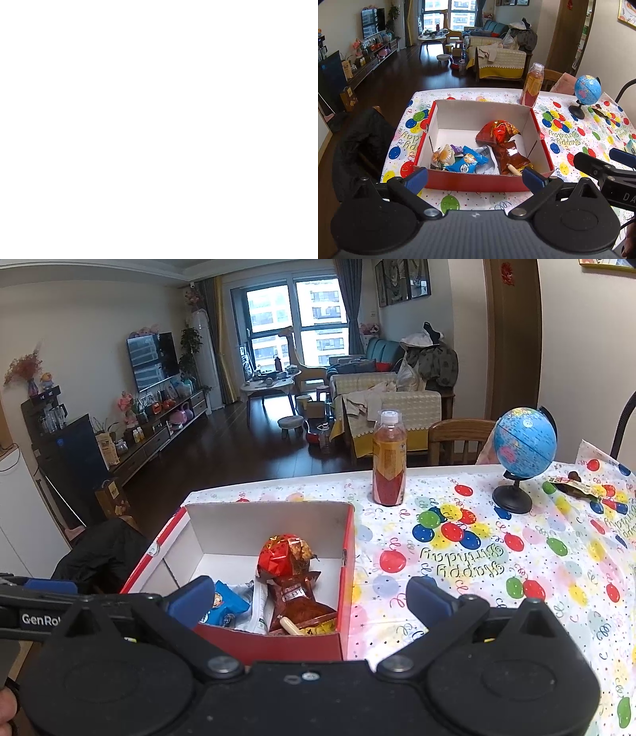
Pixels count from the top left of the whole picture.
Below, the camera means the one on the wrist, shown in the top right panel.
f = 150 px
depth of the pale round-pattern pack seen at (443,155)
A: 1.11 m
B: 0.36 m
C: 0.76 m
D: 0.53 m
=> B
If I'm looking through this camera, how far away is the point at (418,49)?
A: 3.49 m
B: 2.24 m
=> A
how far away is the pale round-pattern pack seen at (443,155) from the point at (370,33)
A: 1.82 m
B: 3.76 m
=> B
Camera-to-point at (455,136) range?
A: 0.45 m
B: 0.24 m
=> A
